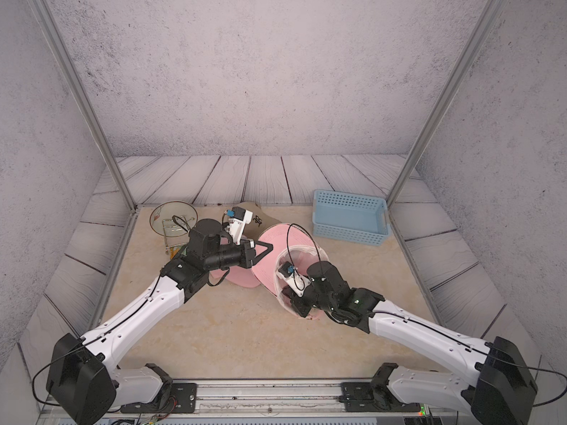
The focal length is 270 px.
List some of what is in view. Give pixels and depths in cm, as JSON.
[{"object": "aluminium base rail", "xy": [182, 404], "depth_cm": 73.2}]
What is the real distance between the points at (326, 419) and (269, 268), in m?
0.429
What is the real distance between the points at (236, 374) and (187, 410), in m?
0.156
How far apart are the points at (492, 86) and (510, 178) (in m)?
0.263
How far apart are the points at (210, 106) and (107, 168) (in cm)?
48.3
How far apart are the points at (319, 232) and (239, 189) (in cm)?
39.6
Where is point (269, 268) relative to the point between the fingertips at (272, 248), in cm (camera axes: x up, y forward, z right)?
-5.1, 0.1, -0.7
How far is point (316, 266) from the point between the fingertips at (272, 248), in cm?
12.2
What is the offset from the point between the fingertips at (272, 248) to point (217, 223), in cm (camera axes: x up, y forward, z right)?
6.4, -11.3, -13.2
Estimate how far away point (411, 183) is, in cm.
111.6
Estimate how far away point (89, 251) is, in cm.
94.4
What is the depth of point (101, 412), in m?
0.436
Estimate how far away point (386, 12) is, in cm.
73.6
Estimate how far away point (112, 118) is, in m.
0.955
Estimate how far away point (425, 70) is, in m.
0.846
